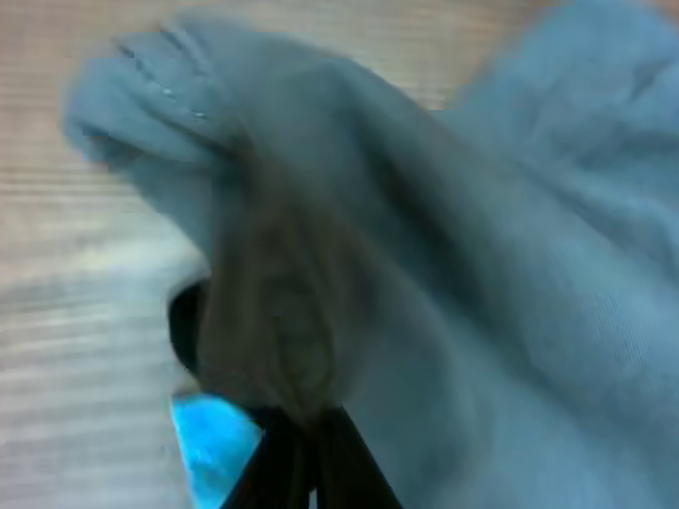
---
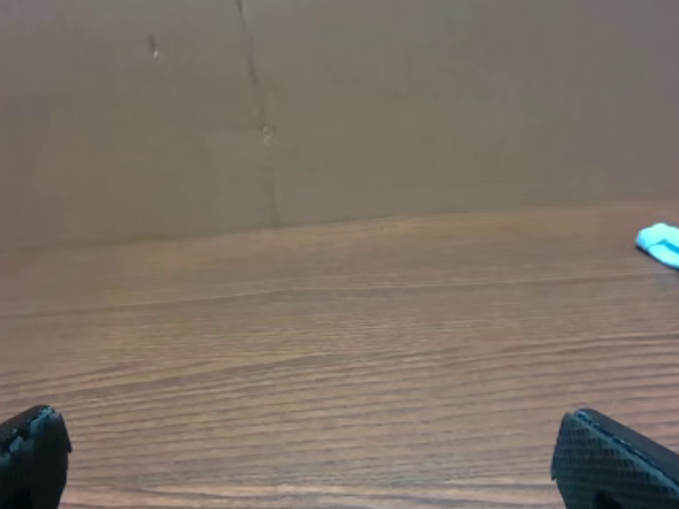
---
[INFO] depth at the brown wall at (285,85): 564 millimeters.
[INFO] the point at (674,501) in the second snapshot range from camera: 69 millimeters.
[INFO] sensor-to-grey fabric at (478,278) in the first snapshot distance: 184 millimeters.
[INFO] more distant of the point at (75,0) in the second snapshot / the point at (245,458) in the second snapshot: The point at (75,0) in the second snapshot.
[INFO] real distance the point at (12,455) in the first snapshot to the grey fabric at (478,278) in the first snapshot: 165 millimeters.
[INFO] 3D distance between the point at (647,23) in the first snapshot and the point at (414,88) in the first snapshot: 90 millimeters.
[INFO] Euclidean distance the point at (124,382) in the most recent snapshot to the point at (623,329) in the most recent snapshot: 384 millimeters.
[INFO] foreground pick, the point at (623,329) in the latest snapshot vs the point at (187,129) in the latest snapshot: The point at (623,329) in the latest snapshot.
